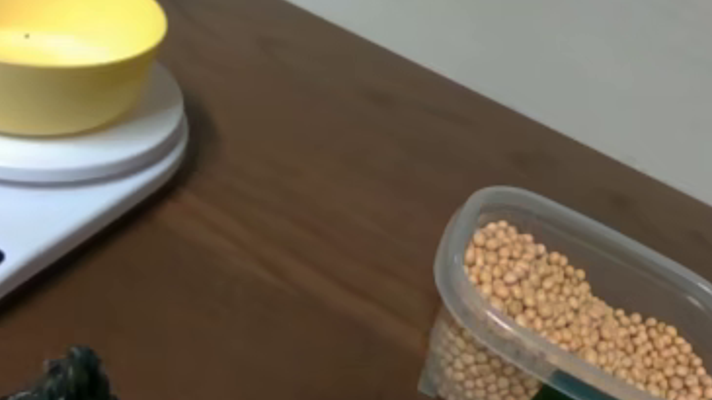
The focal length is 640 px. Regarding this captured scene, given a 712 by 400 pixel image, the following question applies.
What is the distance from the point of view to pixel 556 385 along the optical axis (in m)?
0.242

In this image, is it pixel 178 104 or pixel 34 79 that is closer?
pixel 34 79

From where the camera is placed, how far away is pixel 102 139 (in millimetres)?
320

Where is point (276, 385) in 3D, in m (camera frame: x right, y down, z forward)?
(-0.034, 0.080, 0.283)

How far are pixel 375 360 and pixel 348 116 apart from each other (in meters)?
0.232

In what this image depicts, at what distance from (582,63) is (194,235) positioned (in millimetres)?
386

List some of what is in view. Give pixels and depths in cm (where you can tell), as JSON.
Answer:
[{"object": "clear tub", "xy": [480, 221]}, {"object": "beans", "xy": [584, 319], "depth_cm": 30.2}, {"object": "bowl", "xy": [18, 32], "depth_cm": 35.1}]

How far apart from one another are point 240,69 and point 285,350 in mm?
270

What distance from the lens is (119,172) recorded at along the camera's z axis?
322 millimetres

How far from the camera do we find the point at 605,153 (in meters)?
0.586

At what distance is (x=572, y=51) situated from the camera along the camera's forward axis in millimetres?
553

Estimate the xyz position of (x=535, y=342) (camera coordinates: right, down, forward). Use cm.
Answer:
(7.0, 5.5, 24.4)

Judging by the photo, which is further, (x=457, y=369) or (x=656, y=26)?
(x=656, y=26)

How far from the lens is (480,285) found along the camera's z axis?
276mm

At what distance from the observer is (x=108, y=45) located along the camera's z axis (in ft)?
1.155

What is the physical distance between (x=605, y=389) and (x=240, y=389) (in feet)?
0.490

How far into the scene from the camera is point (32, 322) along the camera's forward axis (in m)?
0.275

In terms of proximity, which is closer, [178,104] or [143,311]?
[143,311]
